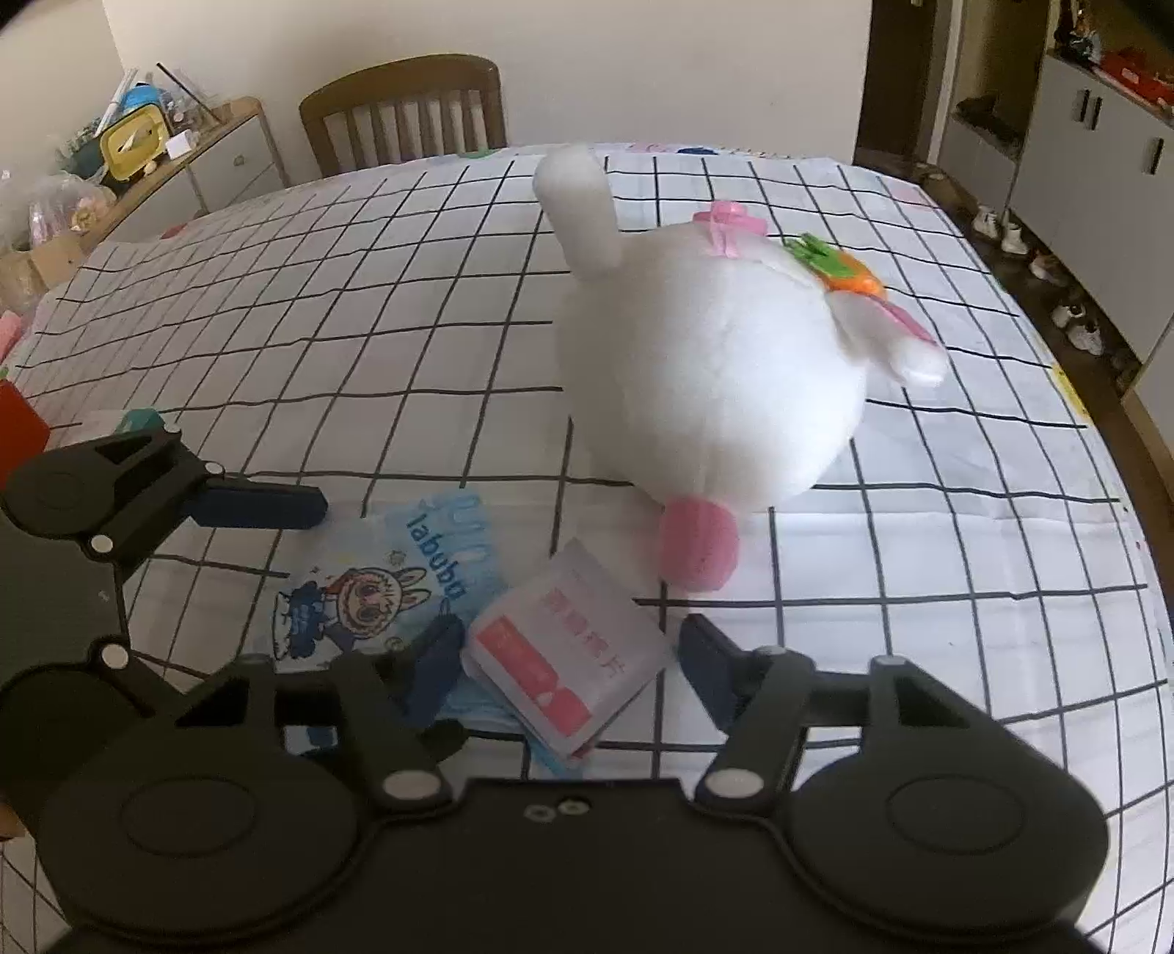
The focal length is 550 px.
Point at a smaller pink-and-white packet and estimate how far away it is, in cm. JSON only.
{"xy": [566, 661], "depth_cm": 15.0}
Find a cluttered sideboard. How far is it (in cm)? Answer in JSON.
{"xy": [190, 161], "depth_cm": 65.2}
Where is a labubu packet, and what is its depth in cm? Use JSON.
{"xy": [382, 580], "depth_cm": 17.8}
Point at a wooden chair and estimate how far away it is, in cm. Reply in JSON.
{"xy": [404, 103], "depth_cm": 82.1}
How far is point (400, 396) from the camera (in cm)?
23.7
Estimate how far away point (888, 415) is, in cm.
20.8
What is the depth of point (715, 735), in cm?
14.6
